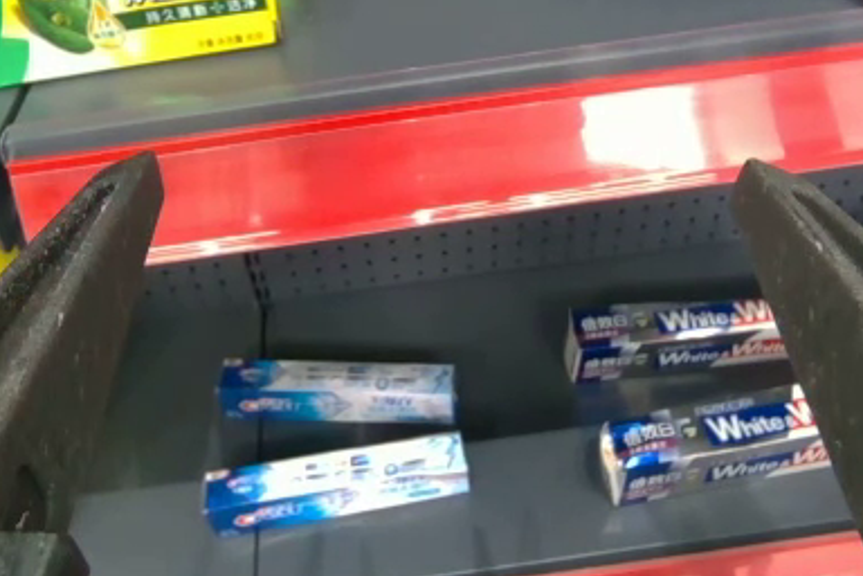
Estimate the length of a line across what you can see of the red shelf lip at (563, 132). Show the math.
Physical size: about 4.0 cm
Edge pixels: (557, 87), (573, 201)
Apparent size = sqrt((573 - 557)^2 + (201 - 87)^2) = 115 px
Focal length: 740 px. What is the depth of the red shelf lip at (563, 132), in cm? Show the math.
Distance from the camera = focal length * physical size / apparent size = 740 * 4.0 / 115 = 25.7 cm
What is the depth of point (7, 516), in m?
0.077
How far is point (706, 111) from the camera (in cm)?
25.3
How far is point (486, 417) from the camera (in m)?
0.605
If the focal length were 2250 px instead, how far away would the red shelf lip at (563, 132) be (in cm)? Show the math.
Distance from the camera = focal length * physical size / apparent size = 2250 * 4.0 / 115 = 78.3 cm
